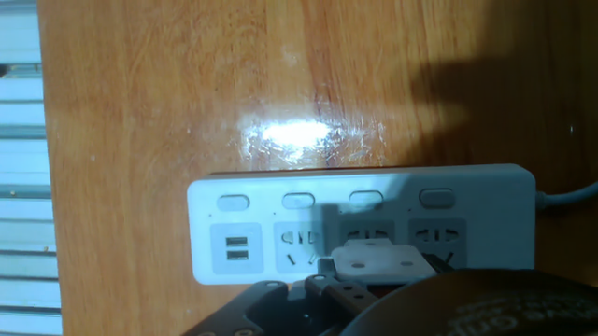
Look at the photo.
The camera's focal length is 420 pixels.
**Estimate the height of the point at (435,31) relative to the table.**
Approximately 0.0in.

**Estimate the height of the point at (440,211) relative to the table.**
Approximately 1.2in.

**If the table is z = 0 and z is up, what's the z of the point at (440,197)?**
Approximately 1.3in.

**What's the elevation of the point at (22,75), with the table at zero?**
Approximately 0.0in.

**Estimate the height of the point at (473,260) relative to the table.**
Approximately 1.2in.

